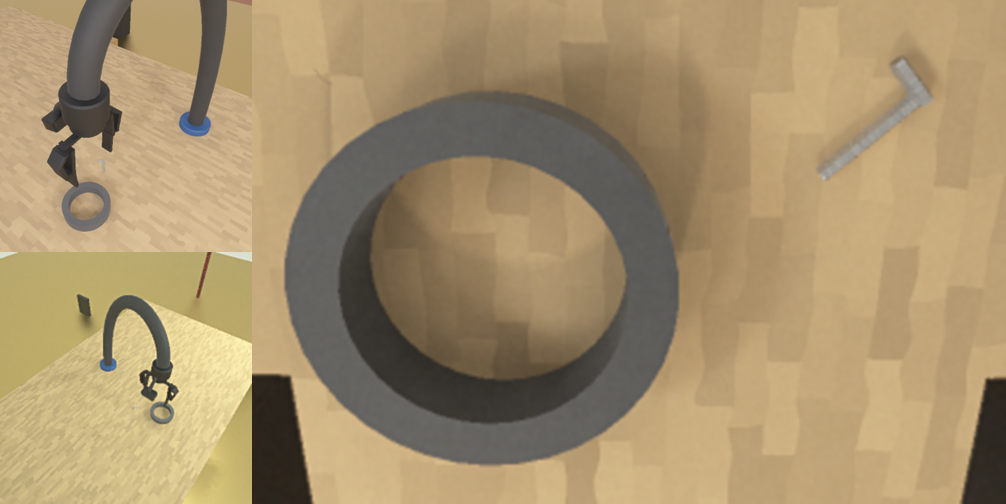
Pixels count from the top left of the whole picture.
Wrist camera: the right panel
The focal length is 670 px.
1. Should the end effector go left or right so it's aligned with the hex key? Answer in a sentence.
The answer is right.
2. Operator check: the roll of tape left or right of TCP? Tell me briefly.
My answer: left.
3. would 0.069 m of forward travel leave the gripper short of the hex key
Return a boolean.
True
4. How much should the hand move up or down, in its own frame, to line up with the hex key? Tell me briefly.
About 0.027 m up.
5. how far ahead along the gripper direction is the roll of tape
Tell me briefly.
About 0.089 m, forward only.
